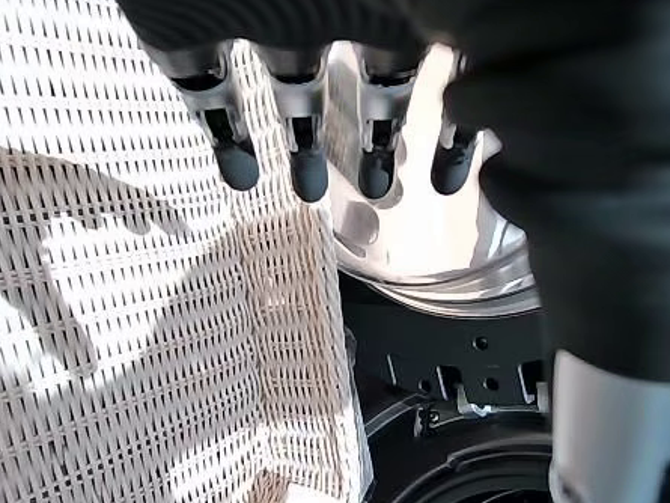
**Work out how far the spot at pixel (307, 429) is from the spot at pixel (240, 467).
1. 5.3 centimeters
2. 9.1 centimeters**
1

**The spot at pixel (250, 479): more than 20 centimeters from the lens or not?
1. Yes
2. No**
1

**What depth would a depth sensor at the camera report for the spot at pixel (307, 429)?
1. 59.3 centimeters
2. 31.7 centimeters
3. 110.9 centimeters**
2

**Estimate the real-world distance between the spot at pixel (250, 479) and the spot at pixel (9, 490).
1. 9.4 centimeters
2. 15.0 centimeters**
2

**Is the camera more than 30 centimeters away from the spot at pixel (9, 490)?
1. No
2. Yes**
1

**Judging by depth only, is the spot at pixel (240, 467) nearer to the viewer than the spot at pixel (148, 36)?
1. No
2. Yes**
1

